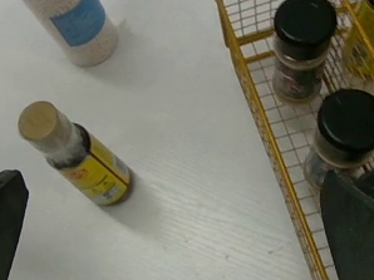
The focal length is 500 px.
Input: What's the straight distance from the spot at (25, 200) over to the spot at (284, 204)?
A) 0.075 m
B) 0.150 m
C) 0.607 m
D) 0.302 m
Output: D)
Input: How distant is the spot at (165, 103) from the spot at (279, 33)?
A) 0.473 m
B) 0.179 m
C) 0.110 m
D) 0.291 m
Output: B)
Input: the camera and the spot at (165, 103) more than 0.3 m apart?
A) No
B) Yes
Output: B)
Input: whats closer to the camera the spot at (25, 200) or the spot at (271, 279)
A) the spot at (25, 200)
B) the spot at (271, 279)
Output: A)
Input: Out of the spot at (279, 33) and the spot at (92, 79), which one is the farther away?
A) the spot at (279, 33)
B) the spot at (92, 79)
Output: B)
Input: camera to the spot at (168, 84) distance pls
A) 0.286 m
B) 0.483 m
Output: B)
